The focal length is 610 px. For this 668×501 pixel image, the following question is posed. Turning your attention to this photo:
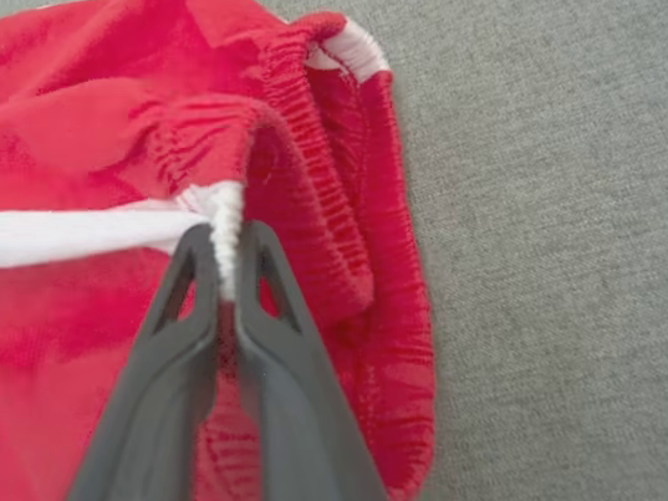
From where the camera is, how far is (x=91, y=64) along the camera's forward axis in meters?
0.184

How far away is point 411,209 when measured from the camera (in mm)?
184

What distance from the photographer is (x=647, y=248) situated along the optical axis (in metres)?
0.164

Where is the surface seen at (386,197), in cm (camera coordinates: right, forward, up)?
(1.5, 18.1, 1.6)

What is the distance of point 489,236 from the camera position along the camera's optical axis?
17.6 centimetres

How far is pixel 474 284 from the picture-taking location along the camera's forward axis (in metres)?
0.173

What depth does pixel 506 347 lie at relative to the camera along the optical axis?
167 mm

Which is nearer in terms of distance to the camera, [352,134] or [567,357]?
[567,357]

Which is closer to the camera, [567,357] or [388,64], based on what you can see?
[567,357]

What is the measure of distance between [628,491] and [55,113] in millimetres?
162

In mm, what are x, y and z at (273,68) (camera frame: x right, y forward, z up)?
(-18, 176, 53)

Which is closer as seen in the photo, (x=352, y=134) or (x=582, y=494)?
(x=582, y=494)

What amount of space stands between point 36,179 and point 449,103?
4.80 inches

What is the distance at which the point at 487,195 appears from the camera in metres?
0.179

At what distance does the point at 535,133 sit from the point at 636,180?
0.094 ft

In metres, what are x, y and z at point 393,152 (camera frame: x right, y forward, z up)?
(0.017, 0.185, 0.029)

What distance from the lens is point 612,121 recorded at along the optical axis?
6.95 inches

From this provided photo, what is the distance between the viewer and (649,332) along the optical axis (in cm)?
15.9

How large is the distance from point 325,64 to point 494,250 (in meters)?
0.077

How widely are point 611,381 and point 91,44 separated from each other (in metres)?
0.175
